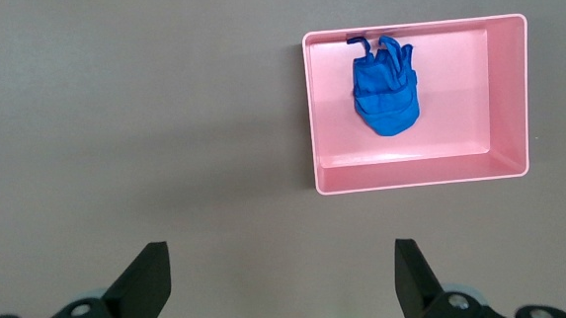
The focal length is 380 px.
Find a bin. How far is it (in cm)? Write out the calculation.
Location: (415, 175)
Endpoints: (309, 114), (526, 94)
Apparent size = sqrt((526 - 309)^2 + (114 - 94)^2) = 218 px
Physical size ≈ 33.4 cm
Depth = focal length * physical size / apparent size = 380 * 33.4 / 218 = 58.2 cm
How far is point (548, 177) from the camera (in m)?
0.67
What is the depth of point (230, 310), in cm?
70.7
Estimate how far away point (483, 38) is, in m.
0.64
